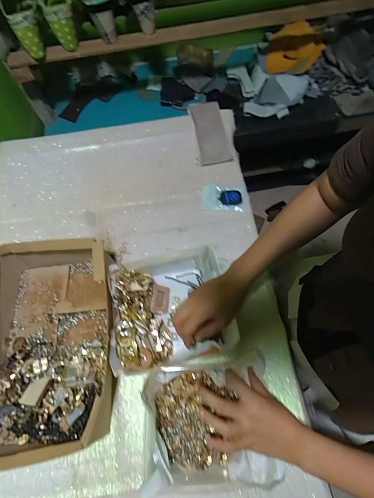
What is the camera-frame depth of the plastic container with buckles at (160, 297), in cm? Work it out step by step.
Edges: (110, 353), (238, 328)
Physical span across the line of sight: about 24.0 cm
Span in pixels = sqrt((238 - 110)^2 + (353 - 328)^2) = 130 px
Focal length: about 280 px
Distance = focal length * physical span / span in pixels = 280 * 24.0 / 130 = 51.7 cm
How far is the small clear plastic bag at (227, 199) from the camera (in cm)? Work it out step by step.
Edges: (202, 196), (246, 197)
Physical span across the line of sight: about 10.1 cm
Span in pixels = sqrt((246 - 202)^2 + (197 - 196)^2) = 44 px
Distance = focal length * physical span / span in pixels = 280 * 10.1 / 44 = 64.3 cm
